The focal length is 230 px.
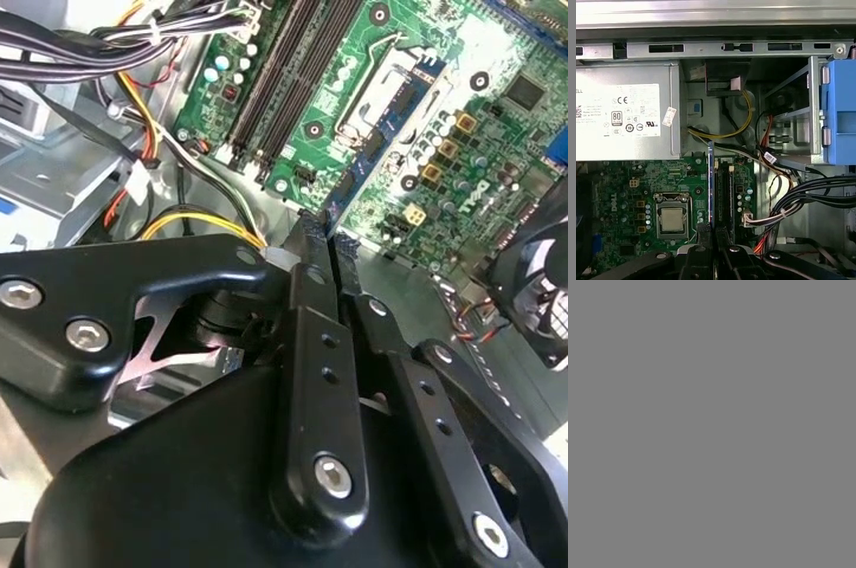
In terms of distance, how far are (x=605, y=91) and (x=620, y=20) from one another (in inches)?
2.17

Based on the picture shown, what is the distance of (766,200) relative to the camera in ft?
1.124

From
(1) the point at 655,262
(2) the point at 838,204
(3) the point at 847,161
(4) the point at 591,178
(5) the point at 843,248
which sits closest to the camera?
(1) the point at 655,262

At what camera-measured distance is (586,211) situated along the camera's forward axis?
0.261 m

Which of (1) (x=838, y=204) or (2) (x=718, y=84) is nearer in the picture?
(2) (x=718, y=84)

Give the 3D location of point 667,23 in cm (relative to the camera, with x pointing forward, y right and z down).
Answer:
(16.8, -3.6, -8.6)

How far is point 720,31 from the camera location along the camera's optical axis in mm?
172

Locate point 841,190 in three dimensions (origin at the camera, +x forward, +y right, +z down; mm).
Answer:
(361, 189, 76)

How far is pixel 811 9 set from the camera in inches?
6.90

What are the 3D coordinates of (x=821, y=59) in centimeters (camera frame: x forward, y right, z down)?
(19.0, 8.3, -6.4)

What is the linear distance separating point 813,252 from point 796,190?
130mm

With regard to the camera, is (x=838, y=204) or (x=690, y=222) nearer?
(x=838, y=204)

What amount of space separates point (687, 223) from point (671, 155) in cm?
17.2

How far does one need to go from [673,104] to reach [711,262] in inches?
4.88

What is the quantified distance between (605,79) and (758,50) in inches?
4.88

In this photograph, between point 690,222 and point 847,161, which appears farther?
point 690,222

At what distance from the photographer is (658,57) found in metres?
0.177

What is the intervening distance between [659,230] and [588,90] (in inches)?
8.56

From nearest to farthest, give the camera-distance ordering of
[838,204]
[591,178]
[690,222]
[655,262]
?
[655,262], [838,204], [591,178], [690,222]

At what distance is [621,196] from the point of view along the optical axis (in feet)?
1.047

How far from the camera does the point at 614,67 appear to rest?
181 millimetres

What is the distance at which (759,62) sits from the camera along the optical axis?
202mm

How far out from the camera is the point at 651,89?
184 millimetres
